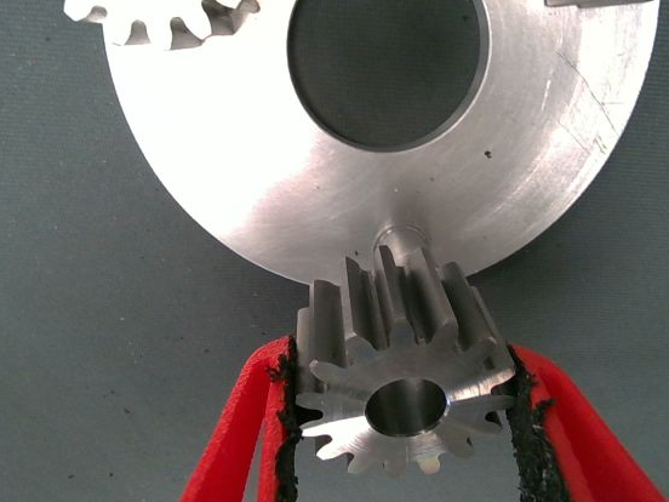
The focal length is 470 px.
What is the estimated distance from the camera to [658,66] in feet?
0.407

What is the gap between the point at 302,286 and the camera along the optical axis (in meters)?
0.148

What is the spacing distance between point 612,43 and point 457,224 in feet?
0.199

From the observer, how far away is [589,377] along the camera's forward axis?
0.168 meters

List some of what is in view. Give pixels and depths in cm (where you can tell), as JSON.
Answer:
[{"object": "planetary gear", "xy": [406, 380]}, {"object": "bare carrier pin", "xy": [399, 238], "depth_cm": 12.8}]

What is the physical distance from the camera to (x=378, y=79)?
123 mm

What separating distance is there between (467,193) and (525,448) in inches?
2.82

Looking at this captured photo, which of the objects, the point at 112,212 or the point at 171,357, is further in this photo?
the point at 171,357

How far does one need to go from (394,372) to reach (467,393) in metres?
0.015

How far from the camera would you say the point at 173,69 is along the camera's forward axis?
11.5 cm

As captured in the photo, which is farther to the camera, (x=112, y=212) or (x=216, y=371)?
(x=216, y=371)

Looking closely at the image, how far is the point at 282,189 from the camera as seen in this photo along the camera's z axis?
0.129 m

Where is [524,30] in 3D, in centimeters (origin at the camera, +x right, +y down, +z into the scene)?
(4.7, -5.5, 11.3)

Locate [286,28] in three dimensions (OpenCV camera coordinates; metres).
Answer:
(-0.011, -0.054, 0.113)

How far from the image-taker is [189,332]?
0.502 feet

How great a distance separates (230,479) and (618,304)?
0.470 ft

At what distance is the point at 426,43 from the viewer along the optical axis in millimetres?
120

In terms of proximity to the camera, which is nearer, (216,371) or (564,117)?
(564,117)
